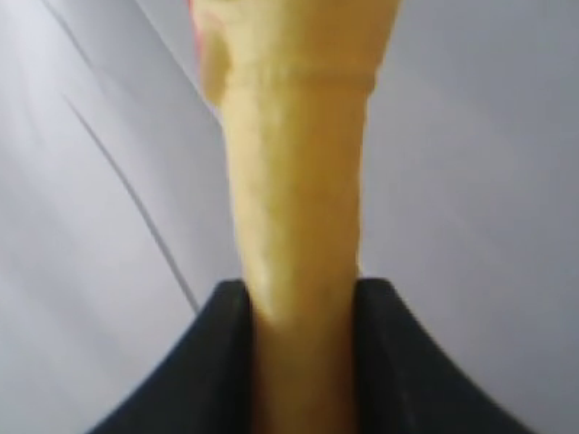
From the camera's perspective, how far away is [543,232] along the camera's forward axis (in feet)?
1.492

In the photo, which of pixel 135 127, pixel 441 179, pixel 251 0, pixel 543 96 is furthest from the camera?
pixel 135 127

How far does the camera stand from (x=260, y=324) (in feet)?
0.343

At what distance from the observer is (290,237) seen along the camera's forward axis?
0.106 metres

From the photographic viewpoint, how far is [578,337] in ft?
1.539

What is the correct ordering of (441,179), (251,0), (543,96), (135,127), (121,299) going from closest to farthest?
(251,0)
(543,96)
(441,179)
(135,127)
(121,299)

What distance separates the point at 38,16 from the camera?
52.4cm

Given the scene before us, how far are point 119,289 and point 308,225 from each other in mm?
486

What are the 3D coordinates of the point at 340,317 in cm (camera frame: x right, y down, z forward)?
(0.7, 1.4, 10.5)

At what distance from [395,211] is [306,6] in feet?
1.274

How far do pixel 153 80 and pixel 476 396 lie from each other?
1.507 ft

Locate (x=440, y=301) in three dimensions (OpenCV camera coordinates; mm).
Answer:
(102, 56, 490)

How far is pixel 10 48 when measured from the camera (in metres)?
0.541

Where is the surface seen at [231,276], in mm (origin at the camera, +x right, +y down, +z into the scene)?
(-43, 43, 534)

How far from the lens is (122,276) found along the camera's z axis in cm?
56.5

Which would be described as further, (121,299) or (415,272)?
(121,299)

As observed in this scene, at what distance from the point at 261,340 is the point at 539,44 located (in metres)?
0.379

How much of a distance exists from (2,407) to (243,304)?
2.002 feet

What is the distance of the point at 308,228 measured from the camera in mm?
106

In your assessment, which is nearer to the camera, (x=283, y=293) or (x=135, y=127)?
(x=283, y=293)

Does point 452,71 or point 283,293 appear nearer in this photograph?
point 283,293

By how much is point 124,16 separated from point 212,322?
0.445 meters

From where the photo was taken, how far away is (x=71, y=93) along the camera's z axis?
1.749 ft
